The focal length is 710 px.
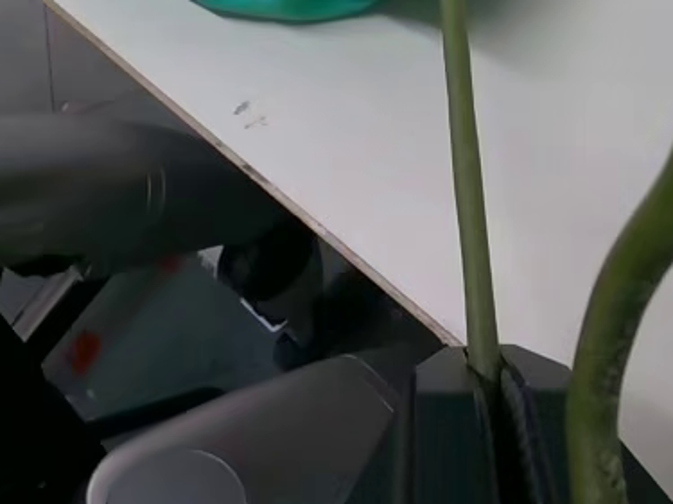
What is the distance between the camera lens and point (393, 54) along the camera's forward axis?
0.577 ft

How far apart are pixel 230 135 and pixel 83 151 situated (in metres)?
0.283

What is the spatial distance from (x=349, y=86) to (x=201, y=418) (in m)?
0.178

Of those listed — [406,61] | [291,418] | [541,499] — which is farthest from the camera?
[291,418]

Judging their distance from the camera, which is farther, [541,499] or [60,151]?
[60,151]

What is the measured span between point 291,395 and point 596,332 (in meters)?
0.283

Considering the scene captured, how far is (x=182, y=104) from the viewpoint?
0.202m

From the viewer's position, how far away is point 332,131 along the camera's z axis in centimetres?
17.8

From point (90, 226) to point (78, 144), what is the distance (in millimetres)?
50

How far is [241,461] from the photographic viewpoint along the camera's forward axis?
0.956 ft

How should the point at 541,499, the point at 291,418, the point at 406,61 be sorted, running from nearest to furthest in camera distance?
the point at 541,499 → the point at 406,61 → the point at 291,418

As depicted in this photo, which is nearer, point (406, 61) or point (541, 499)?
point (541, 499)

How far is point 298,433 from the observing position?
319 mm

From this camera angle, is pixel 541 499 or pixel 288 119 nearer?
pixel 541 499

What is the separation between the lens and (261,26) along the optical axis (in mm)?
198

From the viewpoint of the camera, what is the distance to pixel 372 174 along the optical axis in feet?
0.558

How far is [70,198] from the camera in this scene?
1.426 ft

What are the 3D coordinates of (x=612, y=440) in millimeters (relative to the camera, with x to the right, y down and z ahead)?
(24, 16, 58)

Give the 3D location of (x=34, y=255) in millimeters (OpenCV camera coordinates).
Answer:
(-173, 3, 426)

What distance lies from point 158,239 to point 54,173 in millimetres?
90

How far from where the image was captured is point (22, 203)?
0.411m

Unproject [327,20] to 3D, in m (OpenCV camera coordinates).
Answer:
(-0.002, -0.060, 0.188)
